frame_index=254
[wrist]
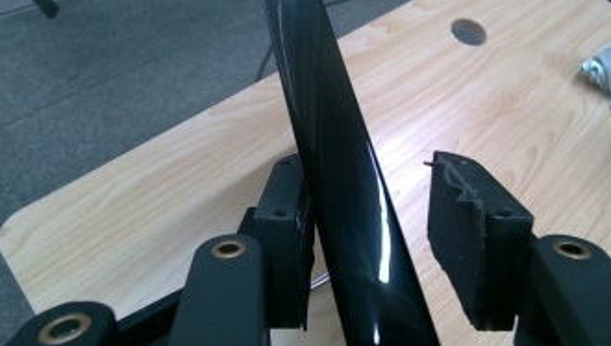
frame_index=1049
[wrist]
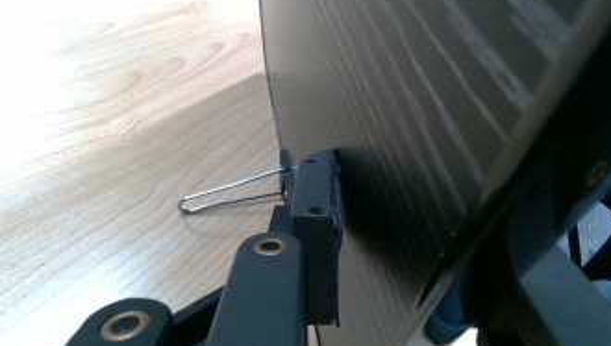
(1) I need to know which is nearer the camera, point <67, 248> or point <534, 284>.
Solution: Point <534, 284>
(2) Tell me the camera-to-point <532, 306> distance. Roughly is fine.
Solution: Approx. 2 inches
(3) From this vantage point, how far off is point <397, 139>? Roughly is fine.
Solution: Approx. 3 inches
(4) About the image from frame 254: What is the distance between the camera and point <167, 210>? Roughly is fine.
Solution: Approx. 14 inches
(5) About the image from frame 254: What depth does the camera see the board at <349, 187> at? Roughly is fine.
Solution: Approx. 3 inches
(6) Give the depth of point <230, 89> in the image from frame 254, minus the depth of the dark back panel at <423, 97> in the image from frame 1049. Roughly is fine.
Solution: 47 inches
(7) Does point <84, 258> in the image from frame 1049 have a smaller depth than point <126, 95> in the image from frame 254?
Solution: Yep
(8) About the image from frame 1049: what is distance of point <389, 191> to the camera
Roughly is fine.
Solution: Approx. 3 inches
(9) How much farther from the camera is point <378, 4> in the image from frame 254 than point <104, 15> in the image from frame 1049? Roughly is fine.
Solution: 41 inches
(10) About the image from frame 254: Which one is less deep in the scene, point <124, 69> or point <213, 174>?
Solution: Point <213, 174>
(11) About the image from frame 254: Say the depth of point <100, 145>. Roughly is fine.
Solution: Approx. 44 inches
